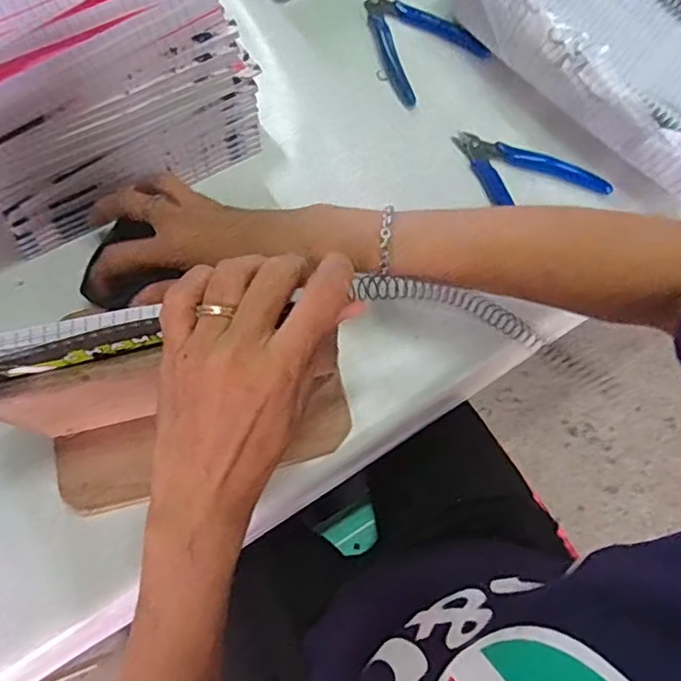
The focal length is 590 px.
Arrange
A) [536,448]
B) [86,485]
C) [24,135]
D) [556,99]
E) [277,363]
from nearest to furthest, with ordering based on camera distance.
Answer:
[277,363] → [24,135] → [86,485] → [556,99] → [536,448]

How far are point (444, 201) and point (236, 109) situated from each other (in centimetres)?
17.3

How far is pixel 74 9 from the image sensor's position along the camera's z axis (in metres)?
0.301

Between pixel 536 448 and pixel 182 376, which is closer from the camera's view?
pixel 182 376

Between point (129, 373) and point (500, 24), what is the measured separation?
0.375 metres

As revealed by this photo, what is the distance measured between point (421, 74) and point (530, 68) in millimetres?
87

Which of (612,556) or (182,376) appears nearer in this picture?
(182,376)

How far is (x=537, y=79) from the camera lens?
45.7cm

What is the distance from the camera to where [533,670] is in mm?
281

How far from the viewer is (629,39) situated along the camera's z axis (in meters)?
0.509

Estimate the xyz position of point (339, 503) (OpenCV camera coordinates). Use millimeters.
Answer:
(-3, 218, 805)

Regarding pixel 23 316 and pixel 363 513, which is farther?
pixel 363 513

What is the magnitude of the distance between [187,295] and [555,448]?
1049mm

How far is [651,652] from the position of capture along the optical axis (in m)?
0.253

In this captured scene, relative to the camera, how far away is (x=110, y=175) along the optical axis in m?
0.420

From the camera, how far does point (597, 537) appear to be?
110.3cm

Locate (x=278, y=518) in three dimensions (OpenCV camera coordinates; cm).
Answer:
(-4.5, 12.6, 42.4)

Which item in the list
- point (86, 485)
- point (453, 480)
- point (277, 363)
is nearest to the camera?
point (277, 363)

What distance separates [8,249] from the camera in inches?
17.05

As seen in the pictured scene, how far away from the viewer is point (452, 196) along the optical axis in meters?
0.466

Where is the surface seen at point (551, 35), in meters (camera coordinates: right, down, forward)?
(0.149, -0.216, 0.420)

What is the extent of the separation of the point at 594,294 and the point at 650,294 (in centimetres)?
2.8

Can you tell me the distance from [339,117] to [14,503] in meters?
0.377
